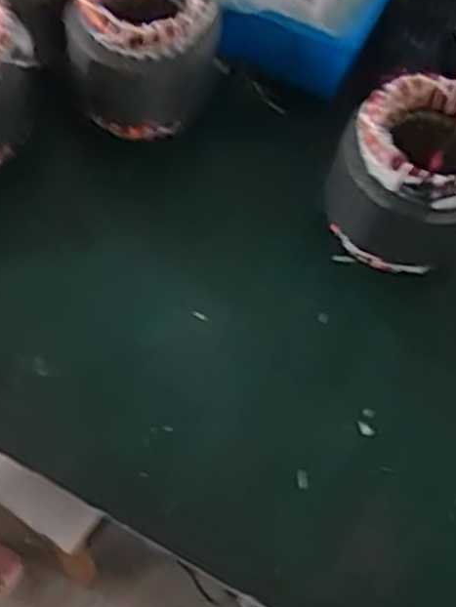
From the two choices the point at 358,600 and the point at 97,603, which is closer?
the point at 358,600

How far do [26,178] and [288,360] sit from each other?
1.135ft

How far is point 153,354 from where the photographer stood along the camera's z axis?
0.687 meters

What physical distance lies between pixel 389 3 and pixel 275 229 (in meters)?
0.341

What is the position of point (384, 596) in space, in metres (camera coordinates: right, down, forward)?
(0.126, 0.238, 0.592)

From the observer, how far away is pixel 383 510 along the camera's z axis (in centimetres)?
63.0

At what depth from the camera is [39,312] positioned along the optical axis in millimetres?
698

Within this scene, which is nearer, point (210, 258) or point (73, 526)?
point (210, 258)

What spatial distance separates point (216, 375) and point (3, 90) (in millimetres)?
370

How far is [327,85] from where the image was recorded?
0.810 m

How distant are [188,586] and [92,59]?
2.992ft

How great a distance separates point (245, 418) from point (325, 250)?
0.207m

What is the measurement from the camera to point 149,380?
0.670 meters

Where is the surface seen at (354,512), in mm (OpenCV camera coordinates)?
(108, 179, 627)

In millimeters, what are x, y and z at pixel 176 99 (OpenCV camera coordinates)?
(-57, -219, 797)

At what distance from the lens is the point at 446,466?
0.655m

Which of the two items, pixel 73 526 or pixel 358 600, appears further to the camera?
pixel 73 526

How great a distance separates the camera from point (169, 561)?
1270mm

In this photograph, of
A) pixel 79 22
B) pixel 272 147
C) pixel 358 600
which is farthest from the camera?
pixel 272 147

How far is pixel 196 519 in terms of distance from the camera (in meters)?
0.604

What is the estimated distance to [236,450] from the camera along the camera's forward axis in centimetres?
64.6

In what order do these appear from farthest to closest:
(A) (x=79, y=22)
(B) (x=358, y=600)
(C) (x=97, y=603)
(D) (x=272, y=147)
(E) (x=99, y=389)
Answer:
(C) (x=97, y=603), (D) (x=272, y=147), (A) (x=79, y=22), (E) (x=99, y=389), (B) (x=358, y=600)
